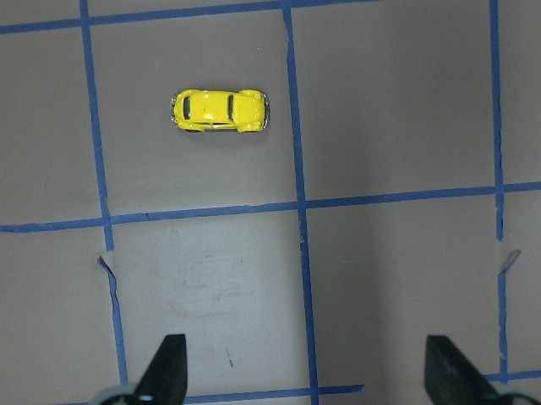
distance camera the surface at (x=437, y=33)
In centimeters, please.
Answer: approx. 46.1 cm
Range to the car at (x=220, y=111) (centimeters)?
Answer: approx. 44.6 cm
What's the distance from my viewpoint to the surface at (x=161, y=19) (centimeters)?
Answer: approx. 46.4 cm
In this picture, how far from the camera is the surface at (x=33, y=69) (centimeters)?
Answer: approx. 47.0 cm
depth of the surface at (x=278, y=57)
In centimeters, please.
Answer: approx. 46.6 cm
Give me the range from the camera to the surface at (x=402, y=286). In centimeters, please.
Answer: approx. 48.7 cm
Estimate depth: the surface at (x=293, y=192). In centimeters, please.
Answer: approx. 47.9 cm
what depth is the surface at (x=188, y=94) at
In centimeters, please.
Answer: approx. 44.9 cm
